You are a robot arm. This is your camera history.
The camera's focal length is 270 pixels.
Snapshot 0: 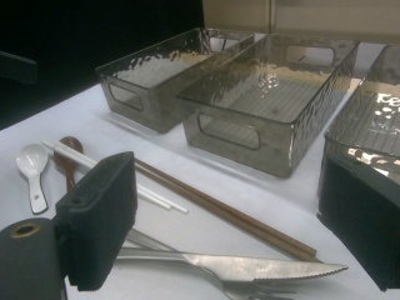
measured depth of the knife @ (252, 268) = 213 mm
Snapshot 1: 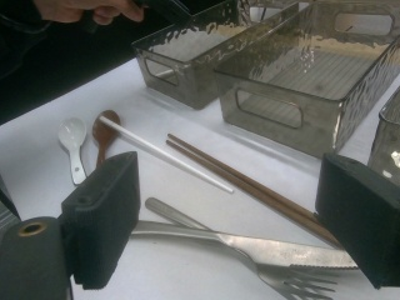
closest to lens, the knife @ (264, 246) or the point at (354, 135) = the knife @ (264, 246)
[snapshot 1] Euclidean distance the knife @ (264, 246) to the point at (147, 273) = 102 mm
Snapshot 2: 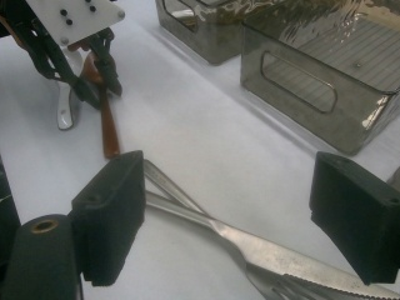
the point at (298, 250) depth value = 201 mm
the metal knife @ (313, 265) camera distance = 176 mm
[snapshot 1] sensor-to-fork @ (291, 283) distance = 196 mm
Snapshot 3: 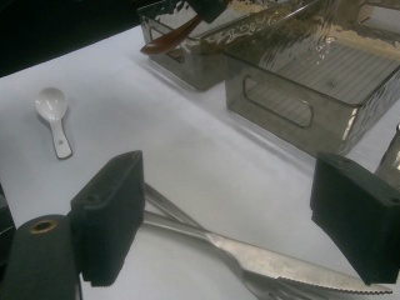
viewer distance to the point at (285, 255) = 198 mm
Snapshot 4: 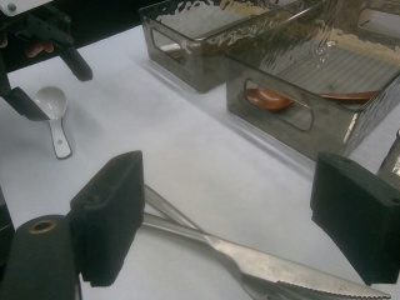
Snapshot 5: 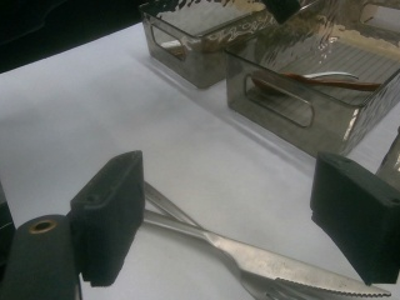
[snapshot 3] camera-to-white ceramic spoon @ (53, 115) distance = 368 mm
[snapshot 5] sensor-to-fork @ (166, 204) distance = 255 mm
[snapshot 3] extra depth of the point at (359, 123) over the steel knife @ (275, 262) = 44 mm
